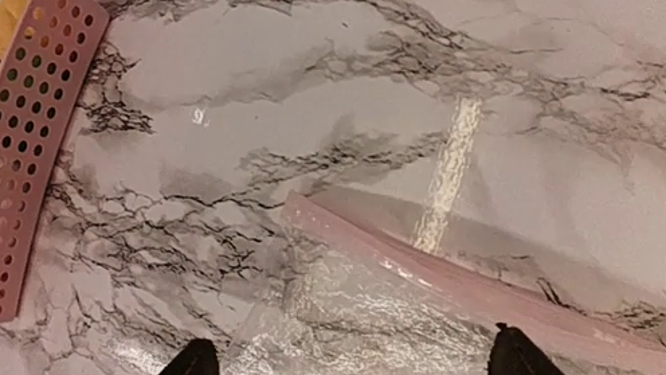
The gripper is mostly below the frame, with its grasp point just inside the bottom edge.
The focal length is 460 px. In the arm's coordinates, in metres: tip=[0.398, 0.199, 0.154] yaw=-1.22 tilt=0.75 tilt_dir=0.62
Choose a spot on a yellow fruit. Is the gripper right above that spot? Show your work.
Yellow fruit: at (8, 12)
Spot straight below the gripper: (415, 296)
Error right in the image ≈ -0.262 m
Error up in the image ≈ 0.176 m
Image right, in the arm's axes = (cos(yaw), sin(yaw)) = (cos(-1.22), sin(-1.22)) = (0.344, -0.939)
Image up, in the arm's axes = (-sin(yaw), cos(yaw)) = (0.939, 0.344)
Move = error right * image right + error up * image up = -0.262 * (0.344, -0.939) + 0.176 * (0.939, 0.344) = (0.075, 0.307) m
Target = tip + move = (0.398, 0.199) + (0.075, 0.307) = (0.473, 0.506) m
Length of the move = sqrt(0.075^2 + 0.307^2) = 0.316 m
Lined up (within 0.02 m)? 0.316 >= 0.02, so no
